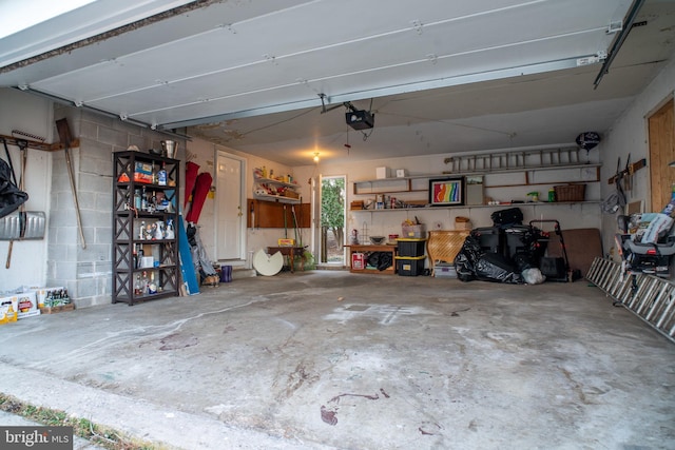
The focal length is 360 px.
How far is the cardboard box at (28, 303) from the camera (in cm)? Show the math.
Opposite edges: (25, 291), (29, 316)
Actual size ≈ 27.8 cm
Size in the image = sqrt((29 - 25)^2 + (316 - 291)^2) = 25 px
Distance from the camera = focal length * actual size / size in the image = 360 * 27.8 / 25 = 400.3 cm
